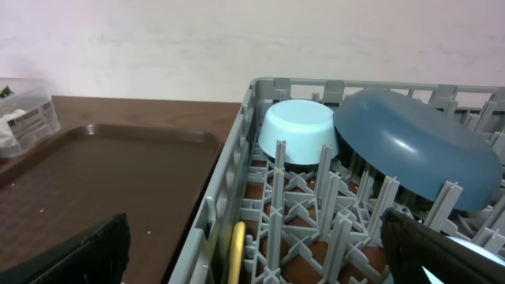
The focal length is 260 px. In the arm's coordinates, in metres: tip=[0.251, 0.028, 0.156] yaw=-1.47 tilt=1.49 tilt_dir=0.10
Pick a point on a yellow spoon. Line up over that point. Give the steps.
Yellow spoon: pixel (236, 248)
Spot straight below the gripper: below the picture
Error right in the picture ≈ -0.017 m
Error up in the picture ≈ 0.097 m
Picture right, in the arm's axes = (cos(yaw), sin(yaw)) = (cos(-1.47), sin(-1.47)) = (0.101, -0.995)
Picture up, in the arm's axes = (-sin(yaw), cos(yaw)) = (0.995, 0.101)
Move = error right × picture right + error up × picture up = -0.017 × (0.101, -0.995) + 0.097 × (0.995, 0.101) = (0.095, 0.027) m
Goal = tip + move = (0.251, 0.028) + (0.095, 0.027) = (0.346, 0.055) m
Distance to move = √(0.095² + 0.027²) = 0.099 m
Lined up before the move (within 0.02 m)? 0.099 ≥ 0.02, so no
